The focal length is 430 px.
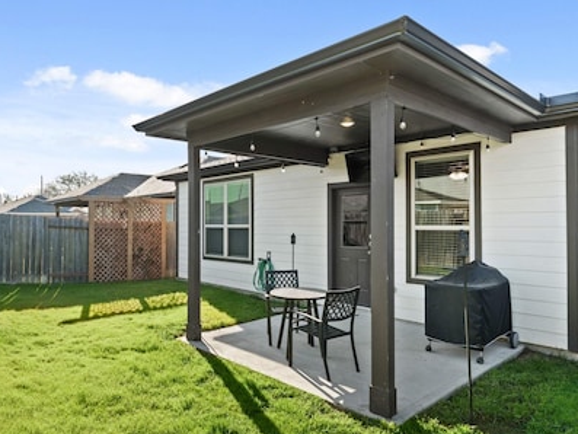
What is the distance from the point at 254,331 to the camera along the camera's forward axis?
224 inches

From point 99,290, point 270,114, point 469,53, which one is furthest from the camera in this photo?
point 99,290

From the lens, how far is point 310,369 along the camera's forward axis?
420cm

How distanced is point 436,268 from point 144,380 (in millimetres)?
4072

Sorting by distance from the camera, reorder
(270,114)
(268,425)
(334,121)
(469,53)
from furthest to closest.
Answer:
(334,121)
(270,114)
(469,53)
(268,425)

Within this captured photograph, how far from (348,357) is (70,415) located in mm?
2800

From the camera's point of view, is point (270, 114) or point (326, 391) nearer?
point (326, 391)

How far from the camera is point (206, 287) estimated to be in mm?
9367

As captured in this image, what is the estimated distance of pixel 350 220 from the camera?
7.25 meters

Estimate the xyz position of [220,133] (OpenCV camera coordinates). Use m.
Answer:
(-0.78, -0.93, 4.82)

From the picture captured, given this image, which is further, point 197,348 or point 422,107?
point 197,348

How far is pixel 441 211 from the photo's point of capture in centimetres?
596

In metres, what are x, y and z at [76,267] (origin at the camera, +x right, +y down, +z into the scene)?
(-5.54, 1.31, 10.69)

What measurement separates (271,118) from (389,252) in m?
1.86

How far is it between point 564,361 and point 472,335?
106cm

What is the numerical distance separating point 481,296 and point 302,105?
269 centimetres

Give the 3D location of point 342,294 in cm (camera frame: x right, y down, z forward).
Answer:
(51, 76, 420)

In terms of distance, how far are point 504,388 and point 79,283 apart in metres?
9.60

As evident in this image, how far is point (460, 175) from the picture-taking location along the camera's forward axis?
580 cm

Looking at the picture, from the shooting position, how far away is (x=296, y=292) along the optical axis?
4984 mm

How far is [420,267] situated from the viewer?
614 cm

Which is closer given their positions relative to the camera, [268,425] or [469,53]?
[268,425]

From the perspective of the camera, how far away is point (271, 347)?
4918 mm
